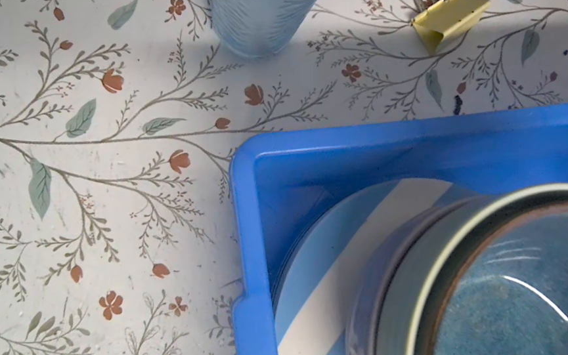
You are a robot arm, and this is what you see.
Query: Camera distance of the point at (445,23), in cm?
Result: 36.4 cm
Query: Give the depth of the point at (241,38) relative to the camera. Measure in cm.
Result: 30.9 cm
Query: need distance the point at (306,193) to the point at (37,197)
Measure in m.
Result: 0.190 m
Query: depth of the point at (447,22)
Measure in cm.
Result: 36.5 cm
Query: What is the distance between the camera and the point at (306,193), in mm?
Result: 326 mm
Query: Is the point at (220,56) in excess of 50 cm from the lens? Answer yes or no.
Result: no
